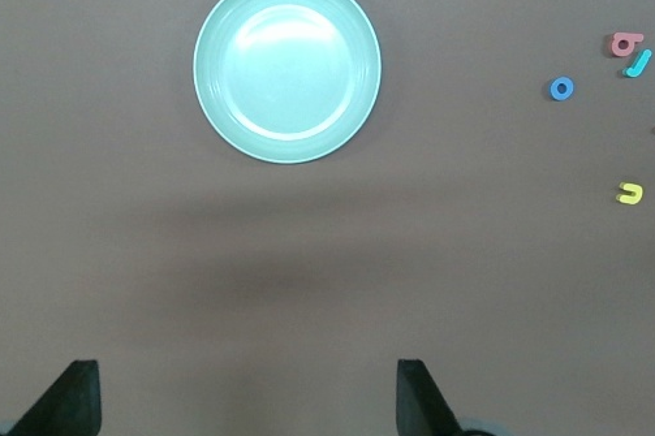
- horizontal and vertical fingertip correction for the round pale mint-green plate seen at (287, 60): Right: 0.016 m and up: 0.158 m
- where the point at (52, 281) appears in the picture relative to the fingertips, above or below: Above
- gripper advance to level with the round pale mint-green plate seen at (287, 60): 0.401 m
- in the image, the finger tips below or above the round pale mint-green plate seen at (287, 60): Below
